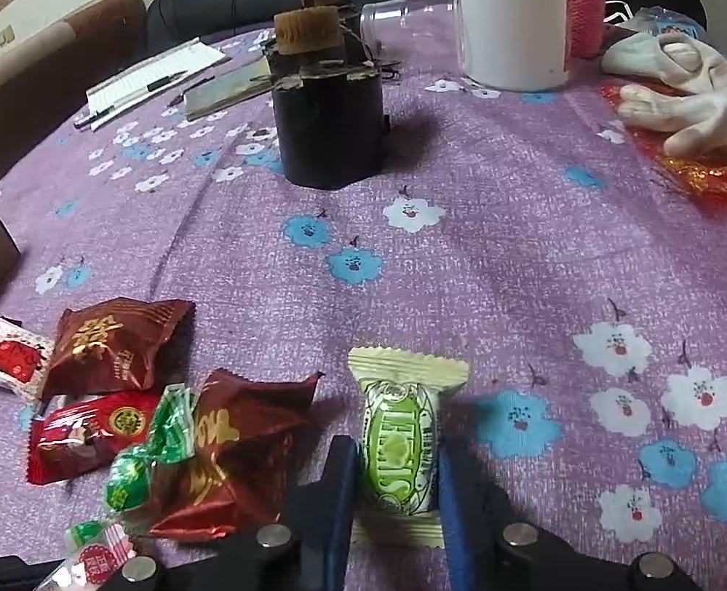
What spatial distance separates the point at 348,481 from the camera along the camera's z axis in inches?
3.84

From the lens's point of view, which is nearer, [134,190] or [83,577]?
[83,577]

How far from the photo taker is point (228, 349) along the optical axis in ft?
0.559

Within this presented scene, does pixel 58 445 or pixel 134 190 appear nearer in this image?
pixel 58 445

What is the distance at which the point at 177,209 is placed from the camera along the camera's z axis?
0.245 metres

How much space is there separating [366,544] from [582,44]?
1.334 ft

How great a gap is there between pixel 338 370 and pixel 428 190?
10.4 cm

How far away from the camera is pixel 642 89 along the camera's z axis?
0.751 ft

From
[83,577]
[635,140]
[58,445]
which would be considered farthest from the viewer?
[635,140]

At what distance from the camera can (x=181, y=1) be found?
1226mm

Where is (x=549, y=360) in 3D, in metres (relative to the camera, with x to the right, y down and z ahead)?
(0.062, 0.021, 0.140)

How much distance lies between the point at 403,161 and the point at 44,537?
0.245 meters

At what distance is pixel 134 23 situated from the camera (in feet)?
4.564

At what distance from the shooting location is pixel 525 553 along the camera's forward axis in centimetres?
6.7

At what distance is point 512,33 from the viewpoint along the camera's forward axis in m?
0.260

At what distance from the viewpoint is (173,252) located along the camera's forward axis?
0.218m

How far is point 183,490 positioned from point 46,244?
0.255 meters

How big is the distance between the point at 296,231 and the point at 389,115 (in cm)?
11.1

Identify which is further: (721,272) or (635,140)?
(635,140)

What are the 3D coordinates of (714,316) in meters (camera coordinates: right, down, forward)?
(0.124, 0.005, 0.123)

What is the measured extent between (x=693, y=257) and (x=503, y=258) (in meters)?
0.083

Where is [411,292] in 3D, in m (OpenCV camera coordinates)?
(0.019, -0.001, 0.174)

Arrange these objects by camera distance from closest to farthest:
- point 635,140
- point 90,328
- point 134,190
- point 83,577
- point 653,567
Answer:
point 653,567
point 83,577
point 90,328
point 635,140
point 134,190
